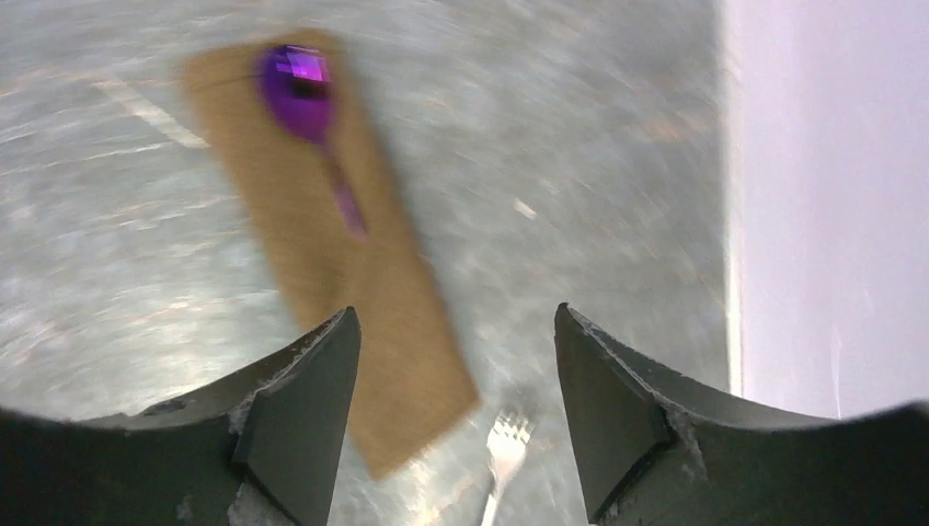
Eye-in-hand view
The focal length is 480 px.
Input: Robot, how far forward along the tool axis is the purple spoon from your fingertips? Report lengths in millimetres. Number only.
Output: 157
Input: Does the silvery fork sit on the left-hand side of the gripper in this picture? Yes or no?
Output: no
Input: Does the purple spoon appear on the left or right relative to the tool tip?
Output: left
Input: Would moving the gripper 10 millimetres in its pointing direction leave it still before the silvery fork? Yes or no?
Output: yes
